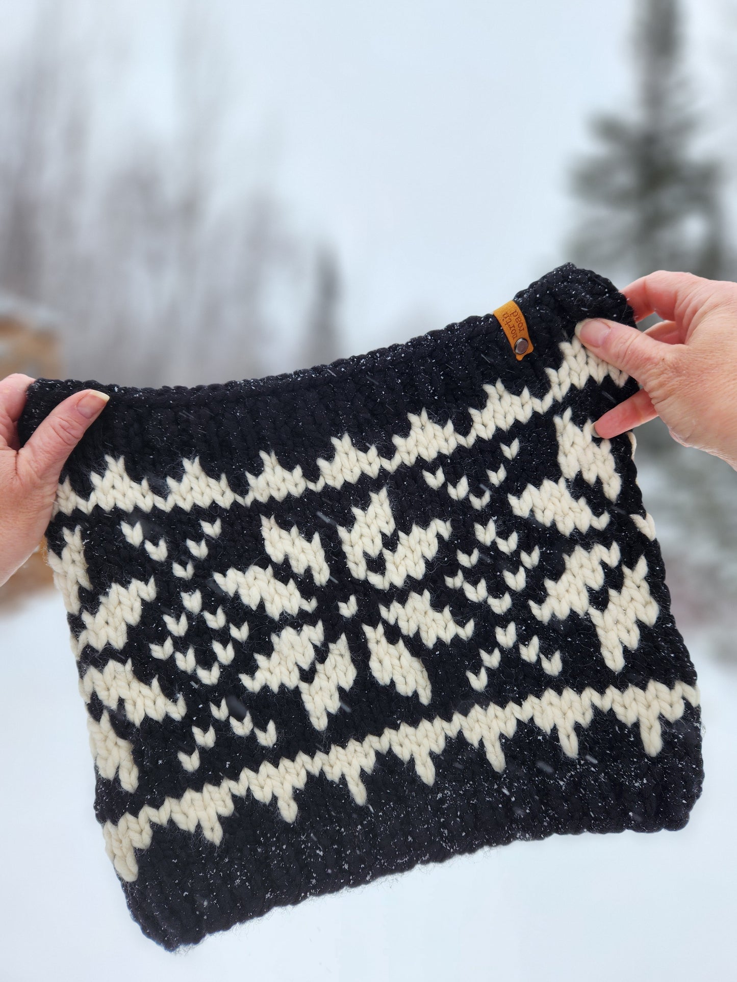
What's the biggest dimension of the leather brand tag at (515,329) (m)? approximately 0.030 m
I'd like to know the width of the leather brand tag at (515,329). (in m) approximately 0.013 m
